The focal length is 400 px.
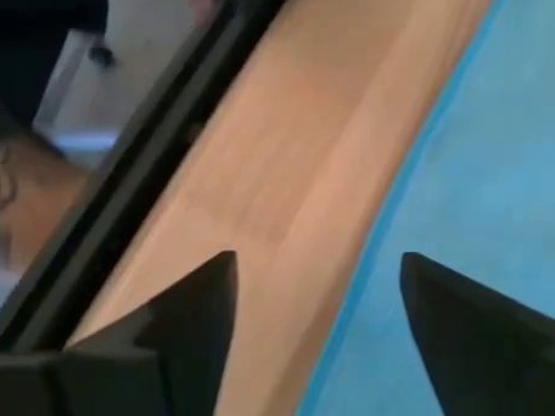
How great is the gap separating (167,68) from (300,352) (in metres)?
0.122

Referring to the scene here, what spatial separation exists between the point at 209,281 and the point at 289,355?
63mm

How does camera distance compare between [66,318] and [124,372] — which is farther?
[66,318]

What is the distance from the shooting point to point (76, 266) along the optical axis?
0.474 feet

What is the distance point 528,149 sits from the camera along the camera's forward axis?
143mm

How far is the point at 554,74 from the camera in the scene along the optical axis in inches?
5.89

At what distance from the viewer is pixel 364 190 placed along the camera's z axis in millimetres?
145

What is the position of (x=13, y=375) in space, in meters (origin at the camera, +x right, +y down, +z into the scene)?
(-0.023, 0.015, 0.035)

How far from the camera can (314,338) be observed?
13.4 cm

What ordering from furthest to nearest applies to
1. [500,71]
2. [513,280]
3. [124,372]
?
[500,71] > [513,280] > [124,372]

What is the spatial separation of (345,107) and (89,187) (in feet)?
0.338

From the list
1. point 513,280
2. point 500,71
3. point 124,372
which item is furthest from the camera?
point 500,71

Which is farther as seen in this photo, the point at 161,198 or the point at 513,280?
the point at 161,198

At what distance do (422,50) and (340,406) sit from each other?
0.452 feet

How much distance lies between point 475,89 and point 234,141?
96 mm

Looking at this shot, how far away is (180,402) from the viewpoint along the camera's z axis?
0.208ft

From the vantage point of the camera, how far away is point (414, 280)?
9.6 cm

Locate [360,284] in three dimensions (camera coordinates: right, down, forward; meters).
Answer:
(0.029, 0.026, 0.137)

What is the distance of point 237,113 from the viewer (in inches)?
6.24

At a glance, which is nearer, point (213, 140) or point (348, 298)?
point (348, 298)

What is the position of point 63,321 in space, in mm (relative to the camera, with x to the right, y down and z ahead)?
(-76, 41, 143)

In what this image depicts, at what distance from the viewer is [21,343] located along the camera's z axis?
0.139m

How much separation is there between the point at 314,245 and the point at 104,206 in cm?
8.0
